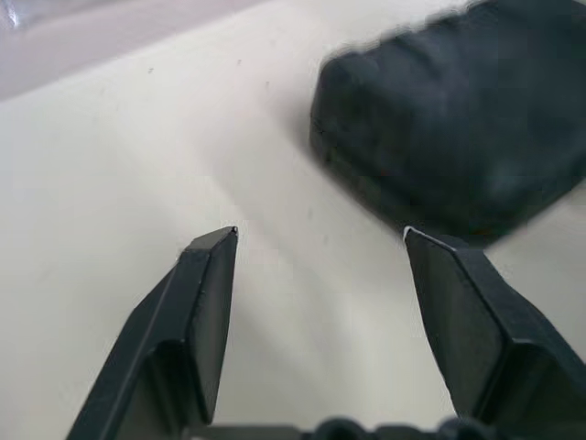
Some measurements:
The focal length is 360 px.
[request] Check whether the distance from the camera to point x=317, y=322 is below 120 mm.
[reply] No.
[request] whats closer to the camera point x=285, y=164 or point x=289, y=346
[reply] Point x=289, y=346.
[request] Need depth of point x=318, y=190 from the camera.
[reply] 205 mm.
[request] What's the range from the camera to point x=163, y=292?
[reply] 68 mm.
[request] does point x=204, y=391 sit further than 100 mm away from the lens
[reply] No.
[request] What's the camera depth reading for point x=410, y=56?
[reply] 196 mm.
